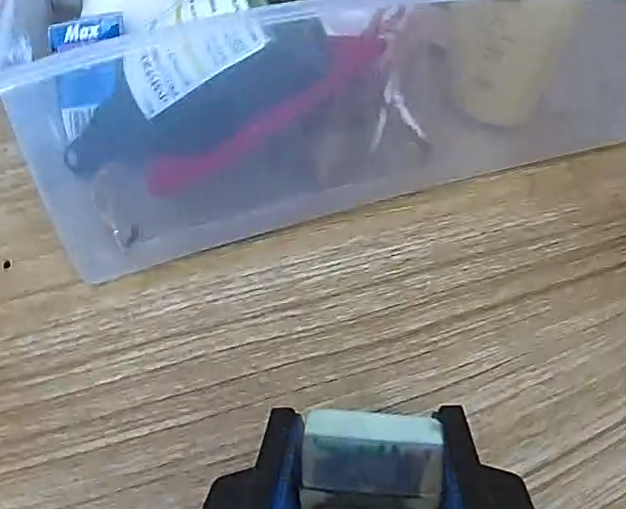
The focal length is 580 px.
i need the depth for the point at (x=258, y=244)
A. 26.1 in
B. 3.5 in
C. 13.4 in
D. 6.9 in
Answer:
D
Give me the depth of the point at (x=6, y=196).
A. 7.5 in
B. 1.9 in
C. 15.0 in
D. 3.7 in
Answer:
A
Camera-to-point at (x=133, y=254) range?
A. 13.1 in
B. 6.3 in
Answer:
B
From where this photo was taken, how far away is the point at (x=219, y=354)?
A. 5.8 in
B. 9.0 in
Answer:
A
